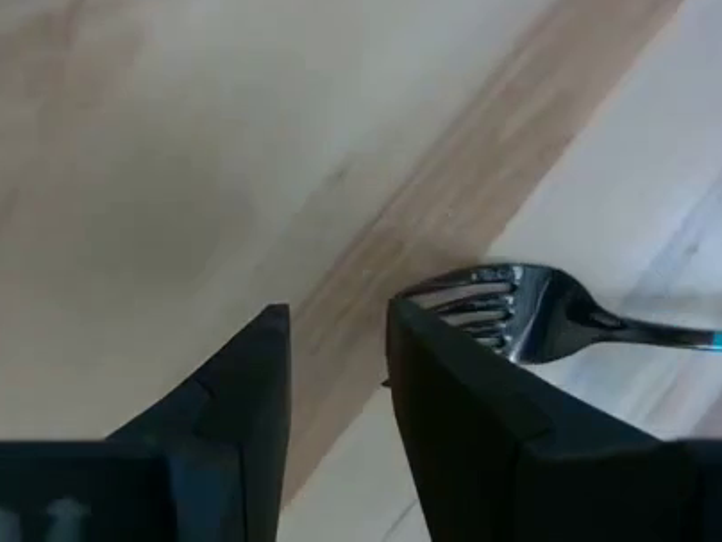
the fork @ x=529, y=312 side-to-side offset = right 5.0 centimetres
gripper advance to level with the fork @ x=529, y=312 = 2.8 centimetres
